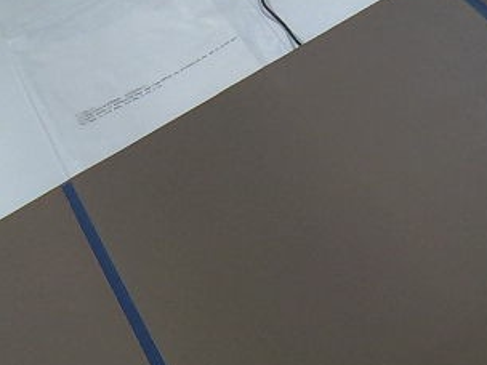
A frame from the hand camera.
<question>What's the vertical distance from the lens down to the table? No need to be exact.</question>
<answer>approx. 20 inches</answer>
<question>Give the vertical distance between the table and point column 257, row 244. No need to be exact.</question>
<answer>approx. 0 inches</answer>
